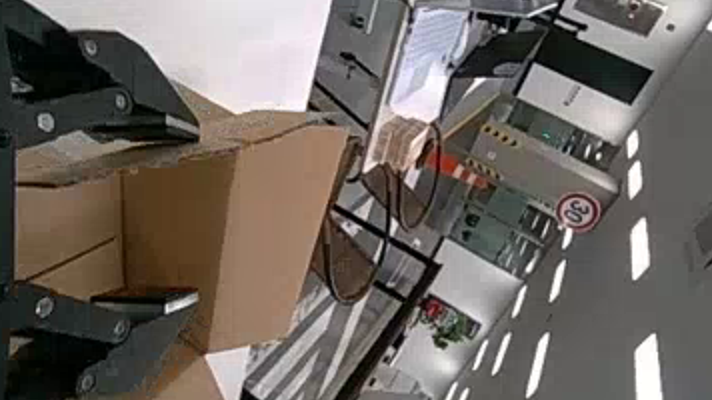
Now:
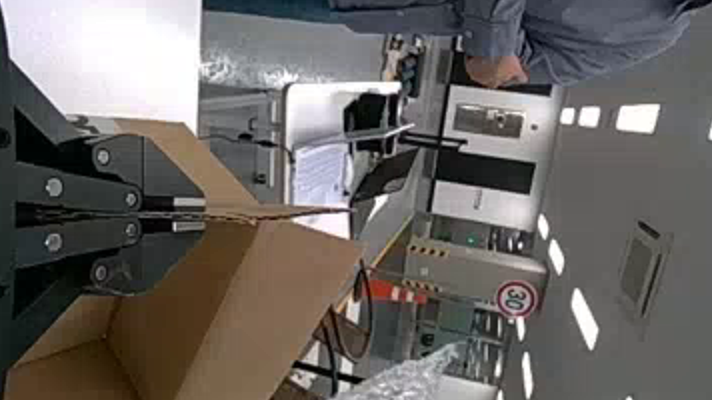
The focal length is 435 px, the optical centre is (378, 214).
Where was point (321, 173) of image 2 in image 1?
[435, 39]
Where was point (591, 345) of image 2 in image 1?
[635, 275]
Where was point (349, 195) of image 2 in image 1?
[452, 68]
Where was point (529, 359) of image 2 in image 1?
[564, 267]
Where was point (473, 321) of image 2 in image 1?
[521, 215]
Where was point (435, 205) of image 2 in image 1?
[523, 89]
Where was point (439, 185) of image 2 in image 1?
[534, 68]
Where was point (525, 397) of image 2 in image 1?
[547, 299]
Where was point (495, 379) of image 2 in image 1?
[523, 273]
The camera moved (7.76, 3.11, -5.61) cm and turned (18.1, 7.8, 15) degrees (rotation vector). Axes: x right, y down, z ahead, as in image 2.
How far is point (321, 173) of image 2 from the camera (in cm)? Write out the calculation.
In image 1: (435, 39)
Lens distortion: small
With the camera's turn undone = (435, 39) rotated by (-18.1, -7.8, -15) degrees = (347, 184)
Shift in x = 347 - 321 = 26 px
Pixels from centre = 347 - 378 = -31 px
Depth = (focal length * move right - pixels from centre * move ahead) / shift = (435 * 7.76 - (-31) * (-5.61)) / 26 = (3375.6 - 173.91) / 26 = 3201.69 / 26 = 123.1 cm
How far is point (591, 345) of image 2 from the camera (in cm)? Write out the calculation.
In image 1: (635, 275)
Lens distortion: small
With the camera's turn undone = (635, 275) rotated by (-18.1, -7.8, -15) degrees = (600, 351)
Shift in x = 600 - 591 = 9 px, too small to triangulate
Depth: about 474.3 cm
